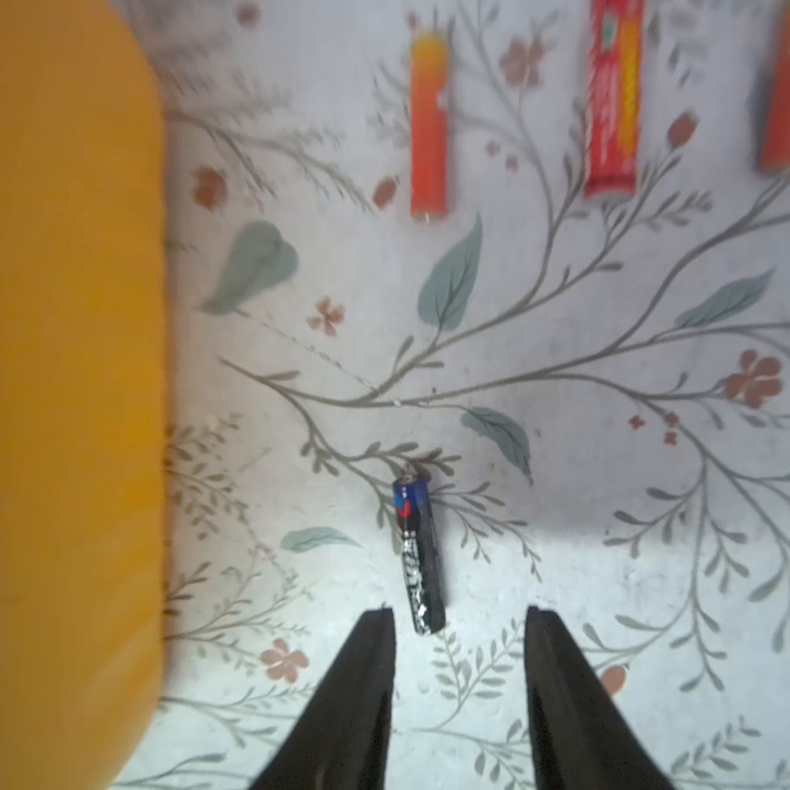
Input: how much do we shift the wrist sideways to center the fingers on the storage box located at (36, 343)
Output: left by 8.4cm
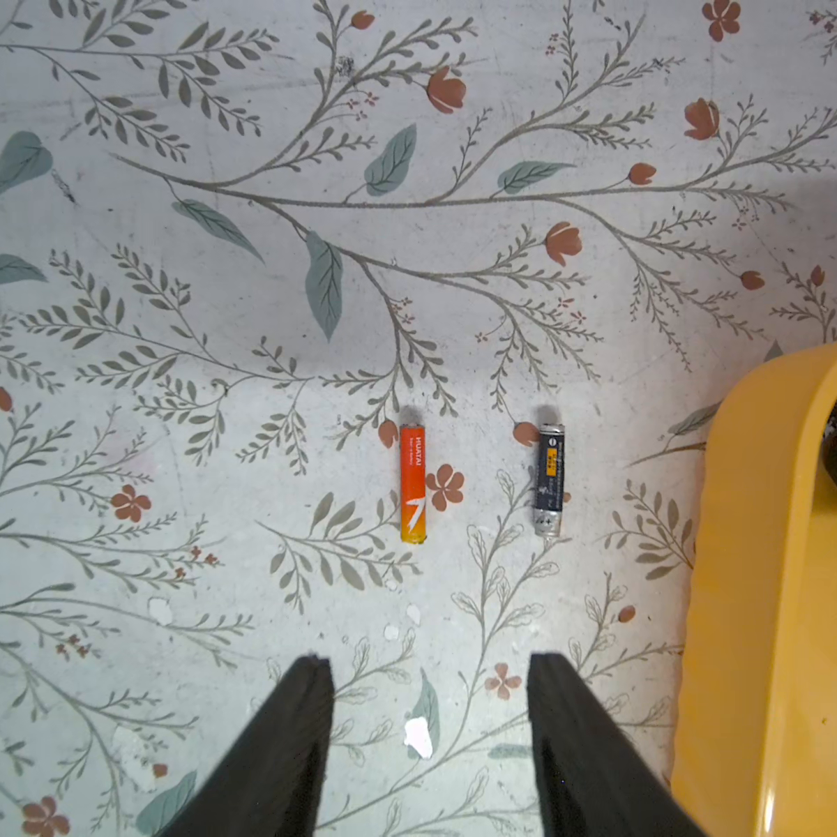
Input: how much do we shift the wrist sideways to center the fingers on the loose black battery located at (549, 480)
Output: right by 4.2cm
